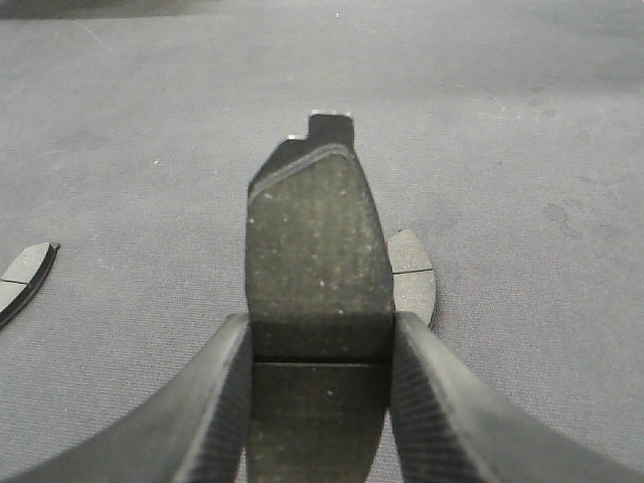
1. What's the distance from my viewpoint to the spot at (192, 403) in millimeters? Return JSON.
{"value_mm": 80}
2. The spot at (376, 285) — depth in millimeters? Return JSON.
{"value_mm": 116}
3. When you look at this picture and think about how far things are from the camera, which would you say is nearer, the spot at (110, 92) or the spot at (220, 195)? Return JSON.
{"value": "spot at (220, 195)"}
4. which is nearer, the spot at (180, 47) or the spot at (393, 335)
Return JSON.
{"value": "spot at (393, 335)"}
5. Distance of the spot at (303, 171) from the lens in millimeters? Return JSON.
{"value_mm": 118}
